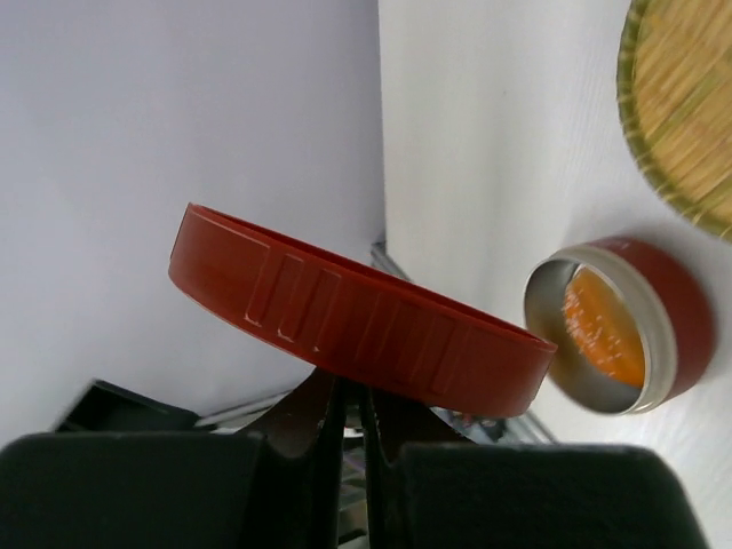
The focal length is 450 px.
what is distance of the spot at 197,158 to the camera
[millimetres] 635 mm
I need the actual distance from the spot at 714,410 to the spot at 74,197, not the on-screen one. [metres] 0.721 m
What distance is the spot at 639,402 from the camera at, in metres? 0.260 m
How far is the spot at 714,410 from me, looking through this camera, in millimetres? 277 mm
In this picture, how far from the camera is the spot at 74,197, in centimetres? 60.2 cm
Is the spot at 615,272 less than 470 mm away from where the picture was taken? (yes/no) yes
